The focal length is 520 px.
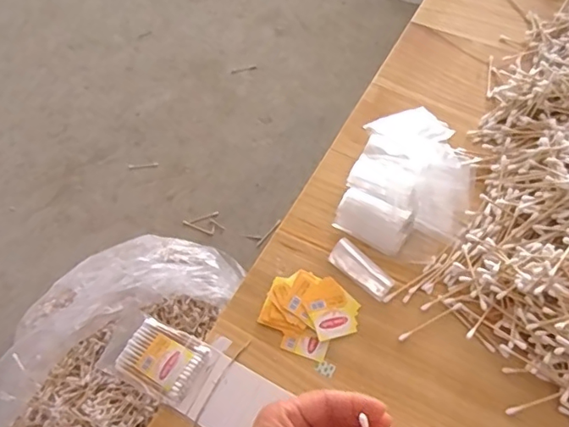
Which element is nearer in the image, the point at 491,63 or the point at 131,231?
the point at 491,63

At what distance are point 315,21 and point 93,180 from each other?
2.358ft

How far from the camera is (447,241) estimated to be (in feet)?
1.70

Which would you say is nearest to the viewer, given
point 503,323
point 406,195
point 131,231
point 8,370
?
point 503,323

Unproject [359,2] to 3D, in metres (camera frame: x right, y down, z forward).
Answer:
(0.207, -0.581, 1.441)

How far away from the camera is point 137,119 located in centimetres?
128.6

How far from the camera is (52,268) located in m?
1.07

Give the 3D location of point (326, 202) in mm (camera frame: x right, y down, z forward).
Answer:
(45, -12, 557)

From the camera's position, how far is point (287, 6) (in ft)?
4.82

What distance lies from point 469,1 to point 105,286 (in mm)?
683

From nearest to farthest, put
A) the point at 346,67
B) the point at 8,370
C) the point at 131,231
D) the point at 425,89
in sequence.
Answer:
the point at 425,89 < the point at 8,370 < the point at 131,231 < the point at 346,67

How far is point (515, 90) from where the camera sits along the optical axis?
1.891ft

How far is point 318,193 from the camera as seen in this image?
561mm

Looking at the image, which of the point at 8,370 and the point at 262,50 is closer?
the point at 8,370

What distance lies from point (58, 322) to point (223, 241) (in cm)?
36.7

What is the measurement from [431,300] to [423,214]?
81 mm

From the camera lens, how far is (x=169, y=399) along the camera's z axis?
0.46 meters

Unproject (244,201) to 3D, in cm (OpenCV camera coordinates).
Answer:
(-8.8, -2.7, 113.7)

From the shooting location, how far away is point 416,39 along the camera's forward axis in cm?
66.1

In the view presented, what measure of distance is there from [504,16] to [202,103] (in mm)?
783

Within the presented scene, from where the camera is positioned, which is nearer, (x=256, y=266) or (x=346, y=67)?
(x=256, y=266)

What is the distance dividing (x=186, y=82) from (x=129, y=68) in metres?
0.17

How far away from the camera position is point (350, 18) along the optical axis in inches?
55.03
